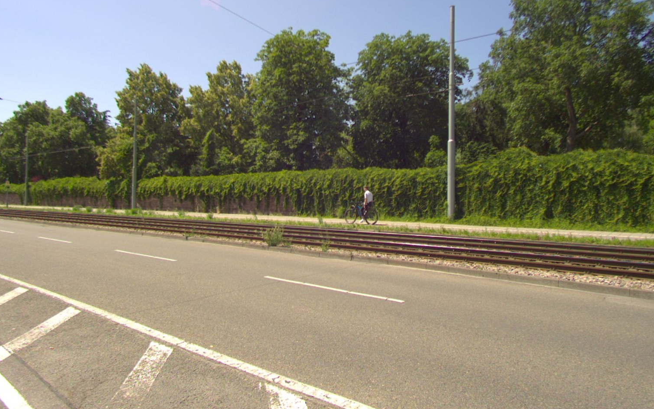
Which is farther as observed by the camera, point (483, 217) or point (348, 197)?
point (348, 197)

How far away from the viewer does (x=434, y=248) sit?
12.6m

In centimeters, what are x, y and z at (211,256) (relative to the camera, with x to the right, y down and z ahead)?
(-298, 130, 1104)

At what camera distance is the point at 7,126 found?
246 ft

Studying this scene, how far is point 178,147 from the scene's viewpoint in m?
43.9

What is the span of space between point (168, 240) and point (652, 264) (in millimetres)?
13824

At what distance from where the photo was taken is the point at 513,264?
9858mm

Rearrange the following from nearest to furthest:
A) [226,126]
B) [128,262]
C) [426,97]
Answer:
[128,262] → [426,97] → [226,126]

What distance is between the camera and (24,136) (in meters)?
68.3

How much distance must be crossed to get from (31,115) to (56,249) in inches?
2841

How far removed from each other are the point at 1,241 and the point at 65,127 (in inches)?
2270

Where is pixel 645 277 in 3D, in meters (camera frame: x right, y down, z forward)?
(5.96, 1.32, 8.41)

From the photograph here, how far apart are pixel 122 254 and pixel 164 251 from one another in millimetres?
1103

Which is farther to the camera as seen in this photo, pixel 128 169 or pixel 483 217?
pixel 128 169

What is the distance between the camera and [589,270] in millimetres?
8947

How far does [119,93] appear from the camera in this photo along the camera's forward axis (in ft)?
151

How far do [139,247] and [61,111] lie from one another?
7975 cm

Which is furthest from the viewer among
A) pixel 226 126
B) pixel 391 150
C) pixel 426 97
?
pixel 226 126

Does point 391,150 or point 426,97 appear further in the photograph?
point 391,150

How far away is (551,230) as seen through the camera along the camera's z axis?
59.3 ft

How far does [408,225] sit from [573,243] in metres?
7.98

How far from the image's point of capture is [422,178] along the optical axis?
22574 millimetres

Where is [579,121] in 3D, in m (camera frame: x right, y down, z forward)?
(15.39, -4.96, 26.87)
